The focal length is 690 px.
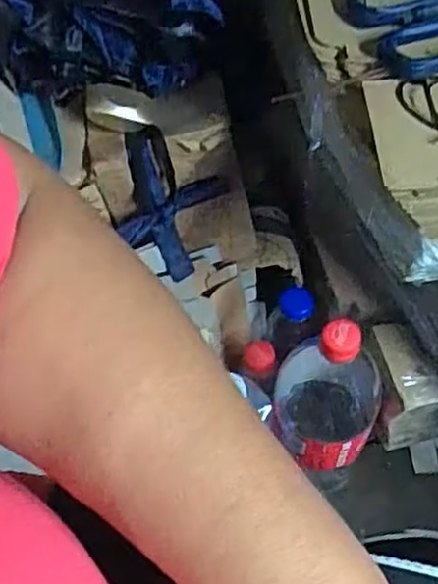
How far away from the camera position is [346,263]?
626 millimetres

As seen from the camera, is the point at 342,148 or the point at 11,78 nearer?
the point at 342,148

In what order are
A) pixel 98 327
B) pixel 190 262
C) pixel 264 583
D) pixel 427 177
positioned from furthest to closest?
pixel 190 262 → pixel 427 177 → pixel 98 327 → pixel 264 583

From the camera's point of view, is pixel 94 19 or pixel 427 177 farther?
pixel 94 19

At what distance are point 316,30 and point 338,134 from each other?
0.208 feet

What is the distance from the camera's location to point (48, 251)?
237mm

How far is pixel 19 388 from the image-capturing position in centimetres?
23.6

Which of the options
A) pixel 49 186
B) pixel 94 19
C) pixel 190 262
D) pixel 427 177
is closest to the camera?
pixel 49 186

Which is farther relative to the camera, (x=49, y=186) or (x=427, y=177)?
(x=427, y=177)

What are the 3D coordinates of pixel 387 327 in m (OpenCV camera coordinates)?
(0.152, 0.032, 0.617)

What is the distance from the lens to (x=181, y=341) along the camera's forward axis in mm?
237

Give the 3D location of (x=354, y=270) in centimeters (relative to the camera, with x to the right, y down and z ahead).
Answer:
(12.3, -1.9, 62.7)

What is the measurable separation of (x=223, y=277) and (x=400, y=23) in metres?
0.275

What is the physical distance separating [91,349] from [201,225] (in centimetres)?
37.5

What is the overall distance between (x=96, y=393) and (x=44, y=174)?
87 millimetres

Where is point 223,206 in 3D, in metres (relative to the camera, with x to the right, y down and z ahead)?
(0.004, -0.070, 0.585)

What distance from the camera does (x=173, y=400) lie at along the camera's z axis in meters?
0.226

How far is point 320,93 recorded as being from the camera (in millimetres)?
441

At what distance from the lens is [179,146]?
523 mm

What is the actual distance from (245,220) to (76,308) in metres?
0.390

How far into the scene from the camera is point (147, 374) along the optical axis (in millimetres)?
227

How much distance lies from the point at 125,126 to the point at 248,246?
0.159m

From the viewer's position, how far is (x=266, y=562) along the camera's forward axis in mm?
207
